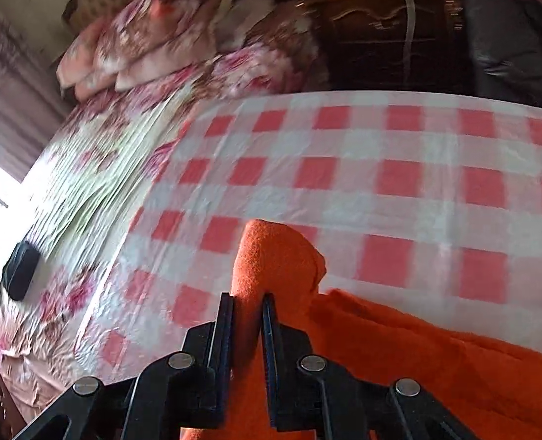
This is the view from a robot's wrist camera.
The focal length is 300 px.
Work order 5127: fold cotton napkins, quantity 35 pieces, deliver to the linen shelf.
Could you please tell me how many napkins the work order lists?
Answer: 35 pieces
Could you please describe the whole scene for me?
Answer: A dark two-fingered gripper reaches in from the bottom edge, with a bunched piece of orange-red fabric rising between its fingers. Behind it lies a red and white checkered cloth, with floral-patterned fabric along the left side. The background is blurry, with dark items near the top.
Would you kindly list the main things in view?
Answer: I can see a dark gripper, orange-red fabric, a checkered cloth, floral-patterned fabric and some dark items in the background.
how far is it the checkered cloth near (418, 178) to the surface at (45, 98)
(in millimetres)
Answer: approx 2925 mm
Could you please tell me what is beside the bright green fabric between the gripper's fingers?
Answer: The fabric between the fingers is actually orange-red, not green, and the dark gripper fingers are beside it.
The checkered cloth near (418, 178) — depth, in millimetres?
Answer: Approximately 345 mm.
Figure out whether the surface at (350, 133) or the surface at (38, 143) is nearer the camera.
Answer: The nearer one is the surface at (350, 133).
